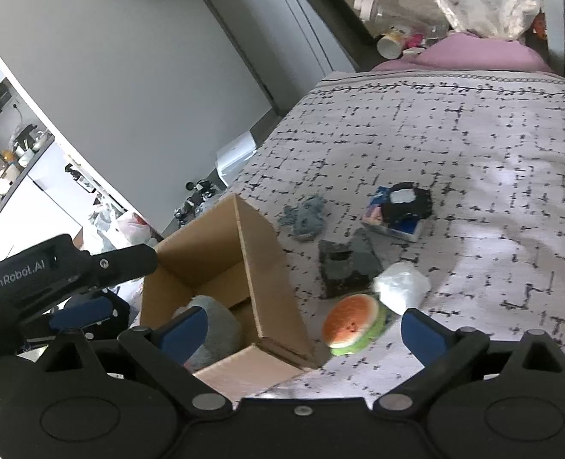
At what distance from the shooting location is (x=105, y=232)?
4.576ft

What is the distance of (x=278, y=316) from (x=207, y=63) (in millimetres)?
1468

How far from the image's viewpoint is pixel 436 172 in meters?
0.352

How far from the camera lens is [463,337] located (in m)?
0.079

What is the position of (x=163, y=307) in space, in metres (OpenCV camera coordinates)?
(-0.150, 0.096, 0.371)

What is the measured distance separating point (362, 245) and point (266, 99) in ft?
5.064

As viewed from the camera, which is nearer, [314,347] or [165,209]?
[314,347]

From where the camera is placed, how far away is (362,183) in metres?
0.413

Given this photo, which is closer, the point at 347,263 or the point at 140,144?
the point at 347,263

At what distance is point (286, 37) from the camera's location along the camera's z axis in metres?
1.230

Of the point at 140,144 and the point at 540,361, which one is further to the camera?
the point at 140,144

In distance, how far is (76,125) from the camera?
3.473 ft

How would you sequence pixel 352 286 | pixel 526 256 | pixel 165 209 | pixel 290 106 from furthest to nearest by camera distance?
1. pixel 290 106
2. pixel 165 209
3. pixel 352 286
4. pixel 526 256

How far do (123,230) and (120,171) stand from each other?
0.871 feet

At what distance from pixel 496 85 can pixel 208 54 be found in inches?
53.93

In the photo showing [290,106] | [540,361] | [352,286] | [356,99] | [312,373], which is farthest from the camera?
[290,106]

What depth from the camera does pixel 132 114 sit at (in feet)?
3.973

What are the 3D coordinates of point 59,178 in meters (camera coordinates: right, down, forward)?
(-1.698, -0.384, 1.961)

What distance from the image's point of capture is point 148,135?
1.291m

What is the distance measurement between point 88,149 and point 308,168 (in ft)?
3.573

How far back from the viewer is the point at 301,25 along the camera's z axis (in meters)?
1.134

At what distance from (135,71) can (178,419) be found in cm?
146.3

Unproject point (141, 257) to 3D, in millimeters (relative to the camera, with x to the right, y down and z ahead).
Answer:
(-81, 15, 169)
